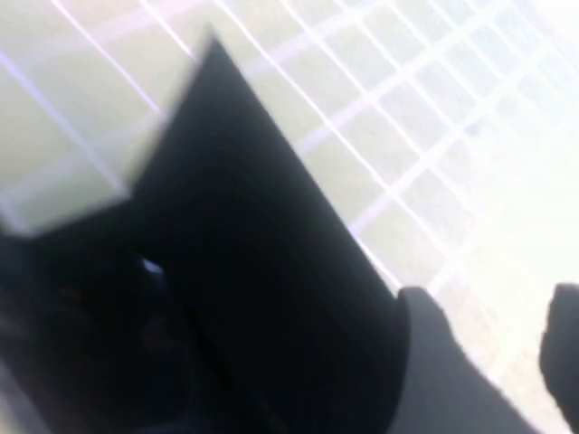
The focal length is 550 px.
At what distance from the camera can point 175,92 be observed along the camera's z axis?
271mm

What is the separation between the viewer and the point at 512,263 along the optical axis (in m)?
0.307

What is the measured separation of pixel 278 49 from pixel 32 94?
13.7 cm

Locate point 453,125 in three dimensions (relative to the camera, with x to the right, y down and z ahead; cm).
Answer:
(10.4, -6.5, 34.6)

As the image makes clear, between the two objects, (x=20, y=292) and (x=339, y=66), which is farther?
(x=339, y=66)

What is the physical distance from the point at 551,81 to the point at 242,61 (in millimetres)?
254

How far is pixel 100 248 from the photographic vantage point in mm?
220

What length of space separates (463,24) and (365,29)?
9.6cm

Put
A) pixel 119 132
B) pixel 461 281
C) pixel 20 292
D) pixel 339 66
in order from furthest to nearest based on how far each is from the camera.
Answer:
1. pixel 339 66
2. pixel 461 281
3. pixel 119 132
4. pixel 20 292

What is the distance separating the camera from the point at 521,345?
11.08 inches

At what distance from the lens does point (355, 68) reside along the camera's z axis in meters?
0.333

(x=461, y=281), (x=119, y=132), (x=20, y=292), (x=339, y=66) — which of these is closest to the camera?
(x=20, y=292)

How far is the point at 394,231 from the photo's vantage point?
0.284m

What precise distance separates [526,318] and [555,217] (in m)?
0.085

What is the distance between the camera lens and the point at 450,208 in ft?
1.012

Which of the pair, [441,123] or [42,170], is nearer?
[42,170]

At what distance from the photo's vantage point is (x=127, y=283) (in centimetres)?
21.6

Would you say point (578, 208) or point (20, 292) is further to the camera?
point (578, 208)

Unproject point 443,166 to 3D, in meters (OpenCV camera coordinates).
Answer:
(0.091, -0.036, 0.323)

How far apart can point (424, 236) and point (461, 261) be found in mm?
24

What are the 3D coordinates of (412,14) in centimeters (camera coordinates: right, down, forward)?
(8.7, -14.9, 38.5)

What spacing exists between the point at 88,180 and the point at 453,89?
24.4 cm

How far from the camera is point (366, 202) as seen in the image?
286 millimetres
